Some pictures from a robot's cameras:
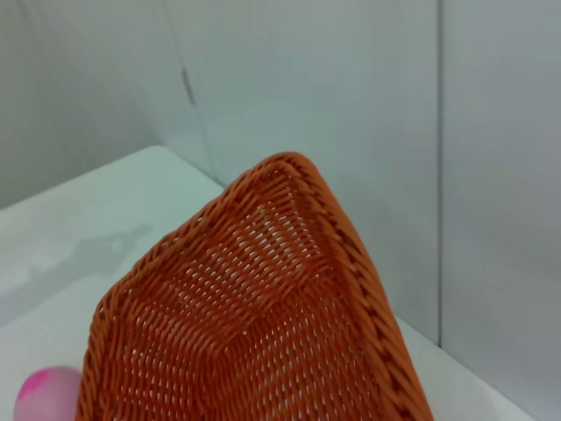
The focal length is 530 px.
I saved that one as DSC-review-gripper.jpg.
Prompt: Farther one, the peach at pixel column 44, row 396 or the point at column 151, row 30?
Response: That's the point at column 151, row 30.

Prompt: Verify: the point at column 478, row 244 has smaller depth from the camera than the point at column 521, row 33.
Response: no

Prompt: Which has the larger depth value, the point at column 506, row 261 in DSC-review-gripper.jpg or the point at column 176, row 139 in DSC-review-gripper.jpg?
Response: Looks like the point at column 176, row 139 in DSC-review-gripper.jpg.

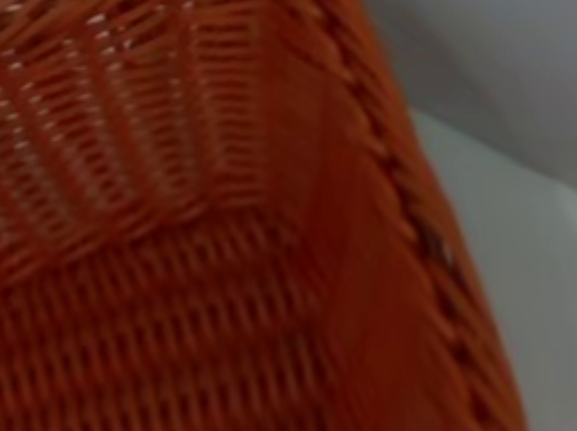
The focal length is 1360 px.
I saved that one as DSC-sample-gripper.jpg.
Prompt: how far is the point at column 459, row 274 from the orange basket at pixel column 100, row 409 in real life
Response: That's roughly 13.4 centimetres.

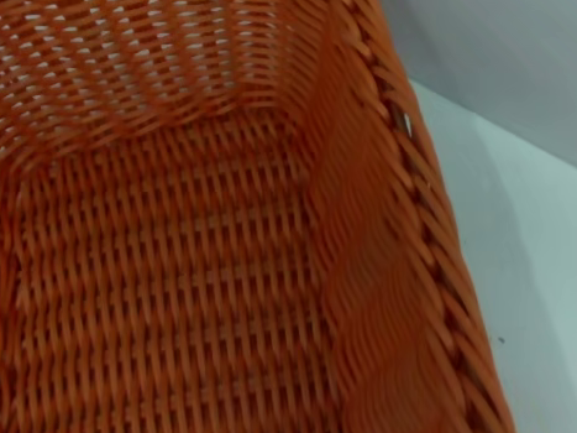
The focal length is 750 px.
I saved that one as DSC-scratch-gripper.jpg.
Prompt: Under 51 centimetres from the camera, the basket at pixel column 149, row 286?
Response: yes

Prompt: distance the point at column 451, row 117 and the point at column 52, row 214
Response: About 17.8 centimetres.

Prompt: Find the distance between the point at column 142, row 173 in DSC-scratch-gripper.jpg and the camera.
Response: 32.8 centimetres, roughly.

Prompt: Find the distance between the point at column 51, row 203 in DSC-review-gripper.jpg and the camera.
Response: Estimated at 76.0 centimetres.

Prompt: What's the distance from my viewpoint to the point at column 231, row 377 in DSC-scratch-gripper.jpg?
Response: 28.0 centimetres or so.

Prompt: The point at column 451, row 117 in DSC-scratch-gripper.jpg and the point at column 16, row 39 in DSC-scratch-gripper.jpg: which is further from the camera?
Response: Farther: the point at column 451, row 117 in DSC-scratch-gripper.jpg

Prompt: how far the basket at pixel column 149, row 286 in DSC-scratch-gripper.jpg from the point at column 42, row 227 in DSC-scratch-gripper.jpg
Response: roughly 5.7 centimetres

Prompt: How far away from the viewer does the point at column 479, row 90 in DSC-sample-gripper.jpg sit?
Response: The point at column 479, row 90 in DSC-sample-gripper.jpg sits about 38.9 centimetres away.

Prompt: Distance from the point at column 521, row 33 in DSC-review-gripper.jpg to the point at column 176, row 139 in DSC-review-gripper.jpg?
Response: About 56.7 centimetres.

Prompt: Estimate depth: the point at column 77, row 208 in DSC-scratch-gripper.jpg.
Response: Approximately 32.4 centimetres.

